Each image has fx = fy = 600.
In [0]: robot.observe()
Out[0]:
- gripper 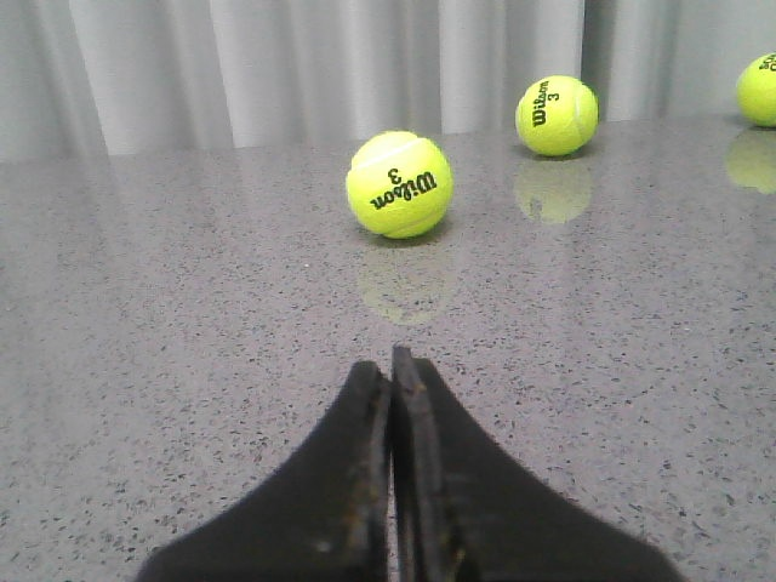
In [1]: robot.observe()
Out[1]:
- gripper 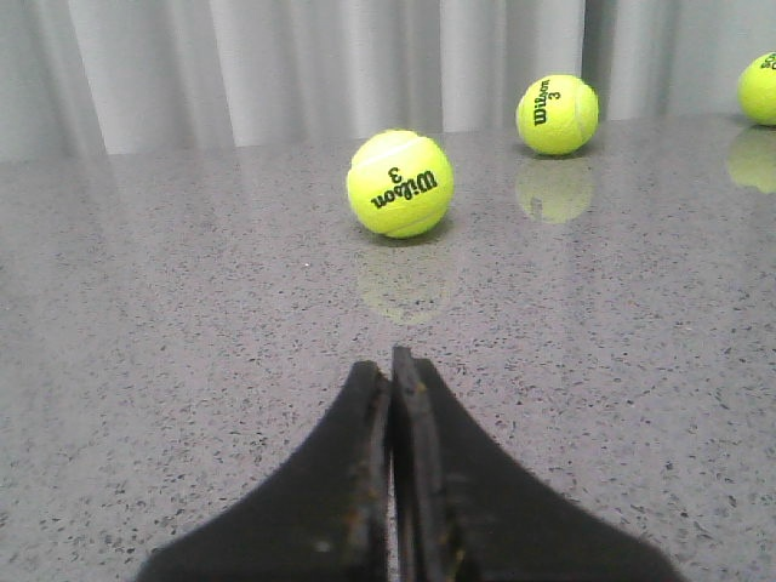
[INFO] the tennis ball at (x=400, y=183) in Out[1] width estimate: 7 cm
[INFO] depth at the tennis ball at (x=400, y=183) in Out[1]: 35 cm
